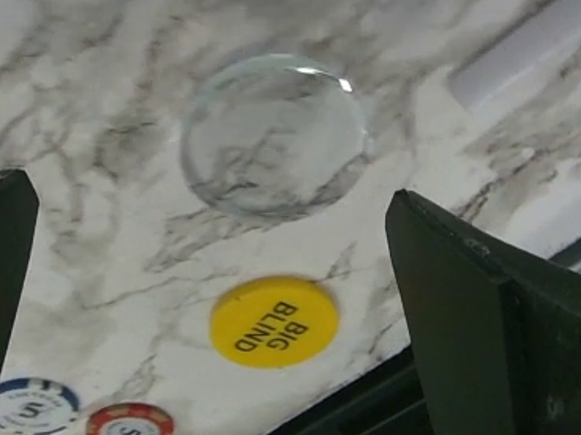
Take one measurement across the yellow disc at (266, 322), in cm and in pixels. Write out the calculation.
Actual span ≈ 5.0 cm
Endpoints: (210, 322), (338, 322)
Apparent span = 338 - 210 = 128 px
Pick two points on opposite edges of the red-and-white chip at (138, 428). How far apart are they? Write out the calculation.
Actual span ≈ 3.8 cm
Endpoints: (87, 428), (172, 428)
Apparent span = 172 - 87 = 85 px
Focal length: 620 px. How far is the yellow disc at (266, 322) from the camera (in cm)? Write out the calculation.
Distance from the camera = focal length * actual span / apparent span = 620 * 5.0 / 128 = 24.2 cm
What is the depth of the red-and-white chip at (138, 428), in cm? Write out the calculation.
Distance from the camera = focal length * actual span / apparent span = 620 * 3.8 / 85 = 27.7 cm
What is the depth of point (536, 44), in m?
0.172
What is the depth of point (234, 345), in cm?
24.4
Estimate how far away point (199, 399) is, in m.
0.274
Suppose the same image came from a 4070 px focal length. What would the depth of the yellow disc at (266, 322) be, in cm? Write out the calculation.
Distance from the camera = focal length * actual span / apparent span = 4070 * 5.0 / 128 = 159.0 cm
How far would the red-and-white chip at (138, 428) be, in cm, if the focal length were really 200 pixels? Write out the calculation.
Distance from the camera = focal length * actual span / apparent span = 200 * 3.8 / 85 = 8.9 cm
